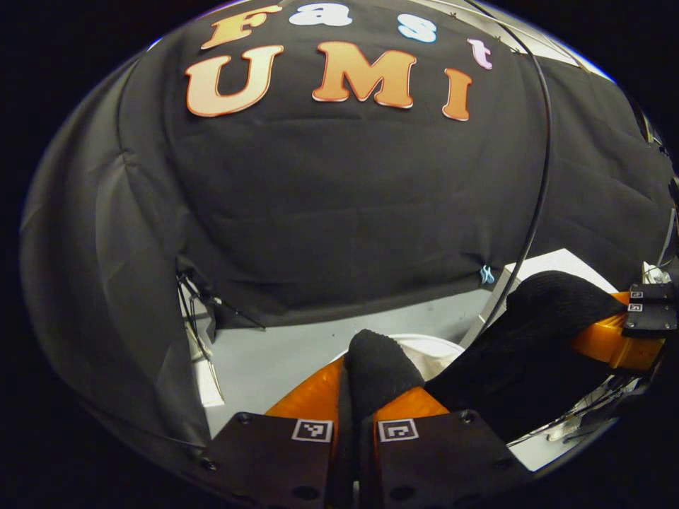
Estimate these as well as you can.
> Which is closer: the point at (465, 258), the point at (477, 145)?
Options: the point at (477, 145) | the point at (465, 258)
the point at (477, 145)
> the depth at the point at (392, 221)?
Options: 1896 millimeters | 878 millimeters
878 millimeters
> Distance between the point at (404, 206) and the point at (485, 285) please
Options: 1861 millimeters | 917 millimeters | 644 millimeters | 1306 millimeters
917 millimeters
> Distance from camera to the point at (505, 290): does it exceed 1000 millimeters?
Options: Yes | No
No
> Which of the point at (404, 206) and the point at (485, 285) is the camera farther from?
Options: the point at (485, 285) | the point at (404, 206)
the point at (485, 285)
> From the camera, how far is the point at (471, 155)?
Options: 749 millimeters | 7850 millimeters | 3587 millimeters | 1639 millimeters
749 millimeters
